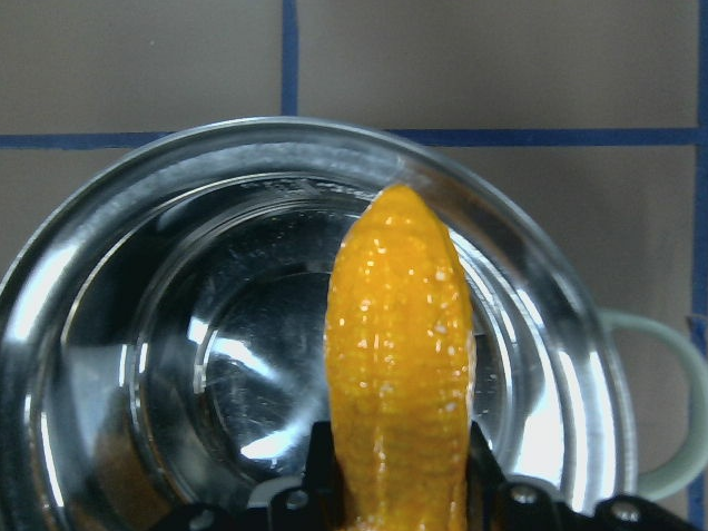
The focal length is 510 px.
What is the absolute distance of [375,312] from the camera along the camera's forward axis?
0.415 feet

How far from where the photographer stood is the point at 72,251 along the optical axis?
0.631 feet

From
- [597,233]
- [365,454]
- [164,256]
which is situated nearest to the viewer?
[365,454]

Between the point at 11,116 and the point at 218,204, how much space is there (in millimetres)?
204

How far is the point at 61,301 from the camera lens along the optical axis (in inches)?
7.83

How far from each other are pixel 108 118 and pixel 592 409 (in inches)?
12.20

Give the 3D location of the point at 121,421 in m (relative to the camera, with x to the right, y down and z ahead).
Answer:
(-0.108, 0.072, 0.240)

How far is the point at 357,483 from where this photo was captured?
0.128 meters

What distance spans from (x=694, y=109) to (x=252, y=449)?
31.4 cm

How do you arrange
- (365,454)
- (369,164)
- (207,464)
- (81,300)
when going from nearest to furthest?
(365,454) < (369,164) < (81,300) < (207,464)

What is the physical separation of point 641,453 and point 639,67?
22.6 centimetres

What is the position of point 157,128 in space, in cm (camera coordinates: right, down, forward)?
(-12.1, -8.5, 31.9)

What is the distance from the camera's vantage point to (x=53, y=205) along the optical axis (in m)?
0.327

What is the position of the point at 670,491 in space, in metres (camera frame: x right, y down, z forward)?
(0.115, 0.082, 0.185)

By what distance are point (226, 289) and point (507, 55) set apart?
0.209 meters

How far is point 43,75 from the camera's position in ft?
1.060

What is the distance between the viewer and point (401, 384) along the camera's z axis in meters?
0.125

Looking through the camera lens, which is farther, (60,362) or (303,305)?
(303,305)

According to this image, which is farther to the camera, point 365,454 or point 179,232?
point 179,232

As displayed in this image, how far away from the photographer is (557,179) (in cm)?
30.0

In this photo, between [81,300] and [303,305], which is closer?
[81,300]

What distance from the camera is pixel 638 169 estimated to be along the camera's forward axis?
29.6 cm

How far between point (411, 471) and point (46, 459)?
161 millimetres
